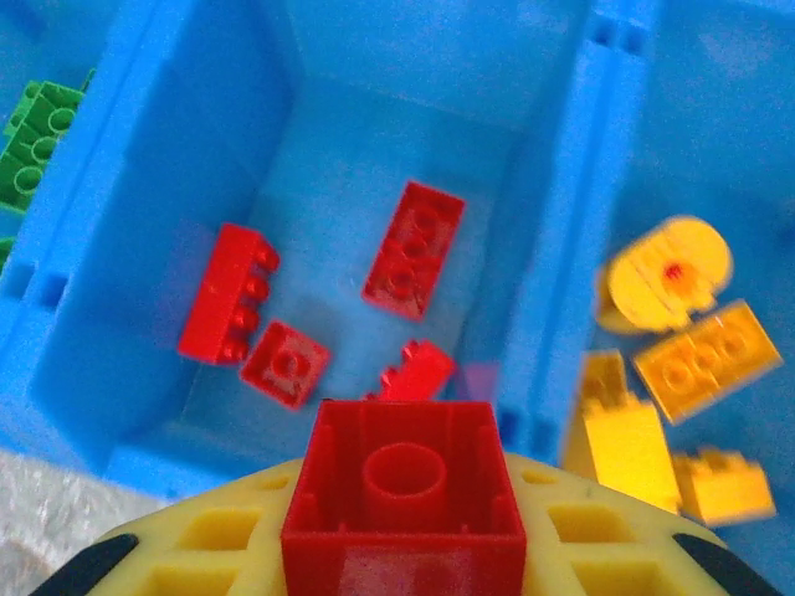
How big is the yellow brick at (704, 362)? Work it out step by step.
Actual span: about 6.4 cm
Edges: (651, 392), (763, 330)
Span in the image = sqrt((763 - 651)^2 + (392 - 330)^2) = 128 px
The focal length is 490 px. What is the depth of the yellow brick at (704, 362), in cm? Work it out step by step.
Distance = focal length * actual span / span in the image = 490 * 6.4 / 128 = 24.5 cm
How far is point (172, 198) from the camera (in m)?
0.183
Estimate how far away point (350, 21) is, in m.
0.217
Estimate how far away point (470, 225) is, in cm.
26.2
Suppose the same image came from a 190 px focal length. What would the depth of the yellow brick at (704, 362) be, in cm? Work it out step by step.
Distance = focal length * actual span / span in the image = 190 * 6.4 / 128 = 9.5 cm
